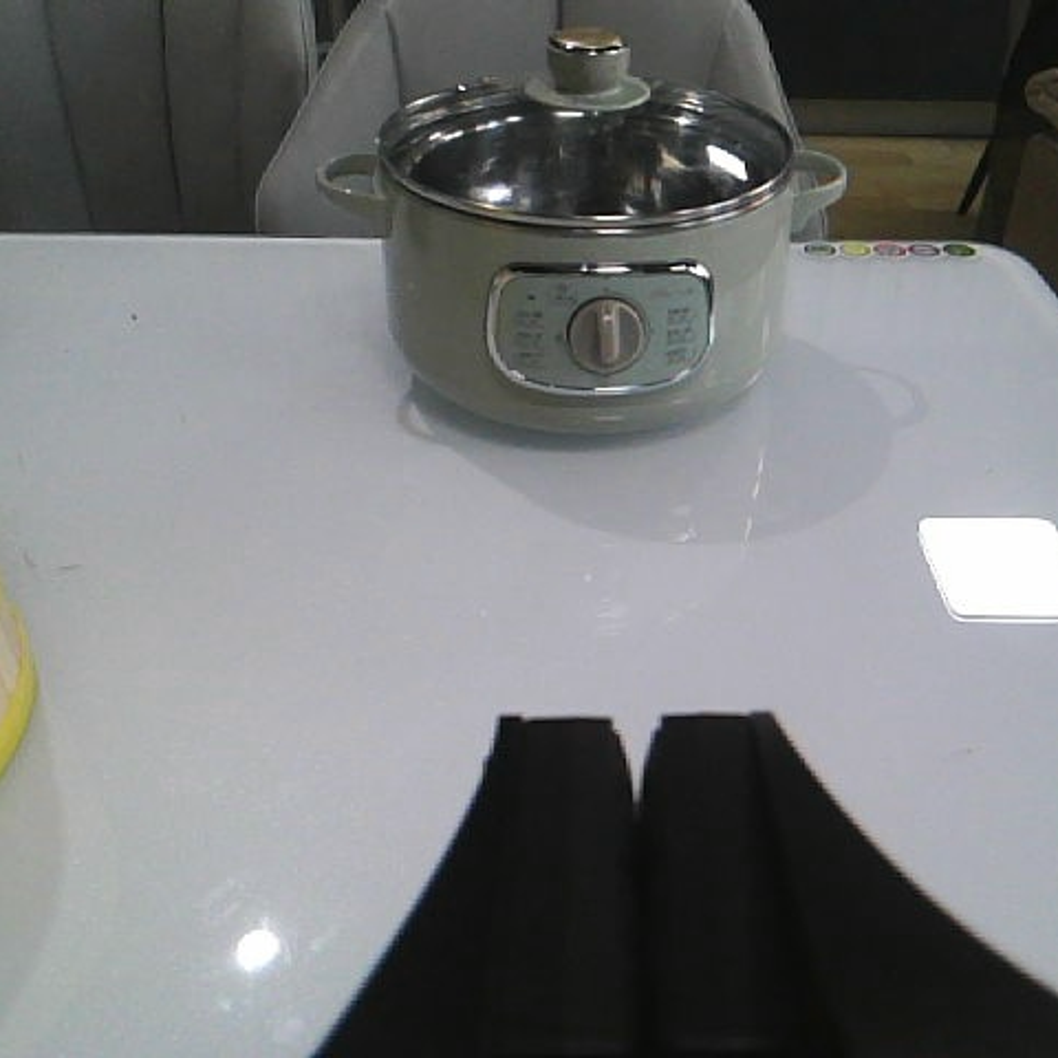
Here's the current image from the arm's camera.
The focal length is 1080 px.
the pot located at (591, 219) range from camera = 538 millimeters
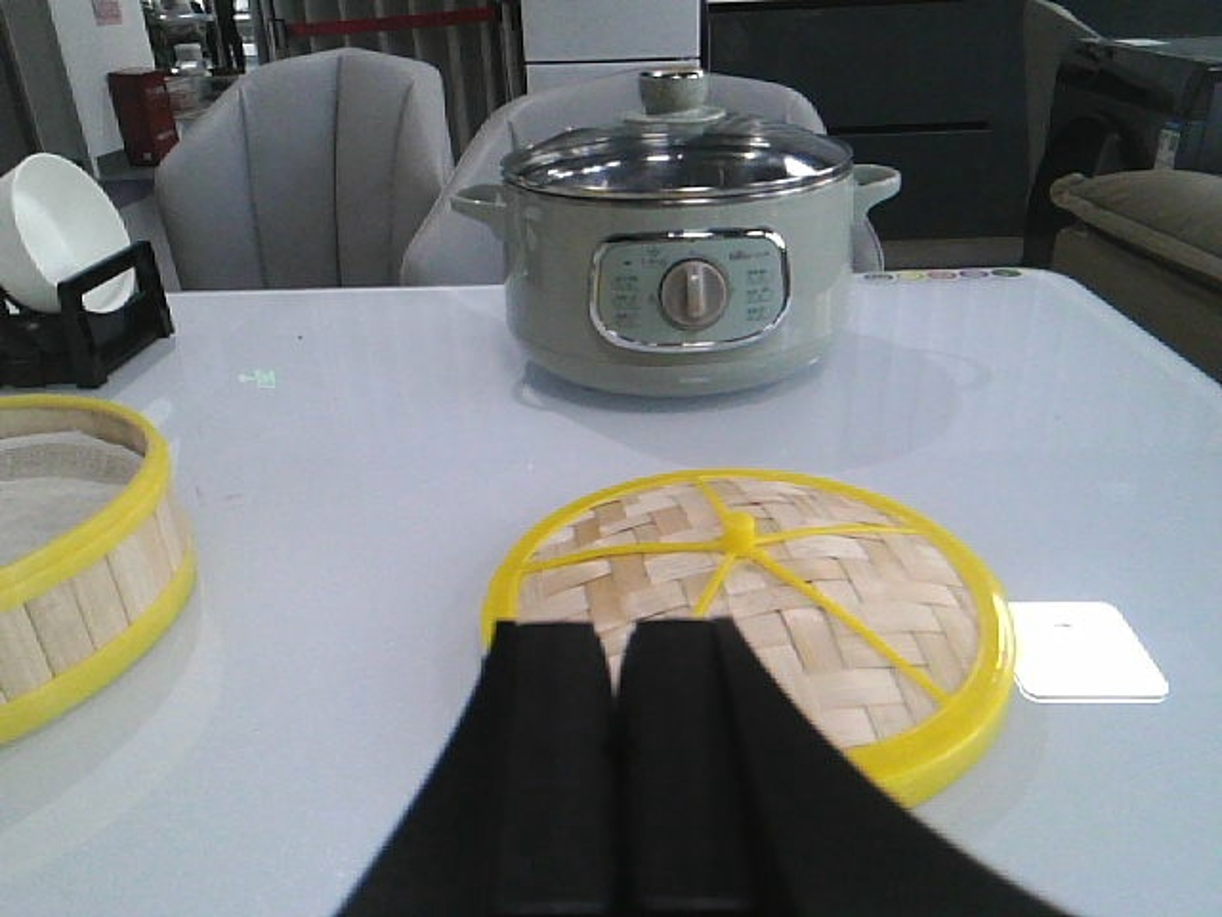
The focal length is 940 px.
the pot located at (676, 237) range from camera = 548 millimeters
